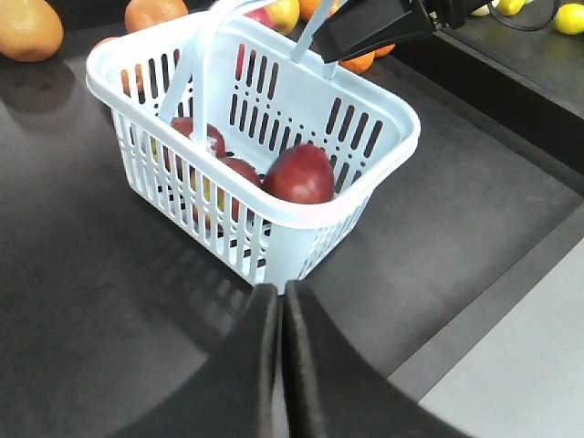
Distance of pixel column 548, row 256 relative to pixel column 543, row 39 in cm? Number only.
Answer: 68.8
Where along the depth axis is pixel column 143, row 219, counting from the camera in cm? Number only.
Answer: 47.4
Is it more than 30 cm from the camera to pixel column 431, row 167? Answer yes or no.
Answer: Yes
In the actual world, pixel column 143, row 219 is how far from pixel column 528, row 203 in cm? Number only.
Answer: 47.1
